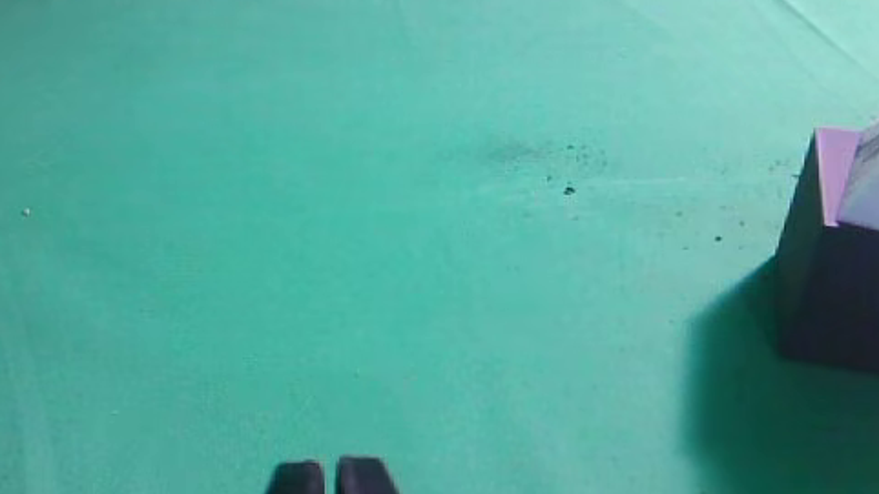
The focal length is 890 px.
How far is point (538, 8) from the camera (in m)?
0.56
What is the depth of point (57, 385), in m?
0.34
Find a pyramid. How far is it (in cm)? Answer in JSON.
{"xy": [876, 179], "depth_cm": 29.1}
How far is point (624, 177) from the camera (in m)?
0.41
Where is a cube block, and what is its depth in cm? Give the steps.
Position in the image: (839, 292)
Edges: (836, 128), (836, 367)
Size in the image = 367 − 128 = 239 px
Physical size ≈ 8.7 cm
Depth = focal length × physical size ÷ size in the image = 890 × 8.7 ÷ 239 = 32.4 cm
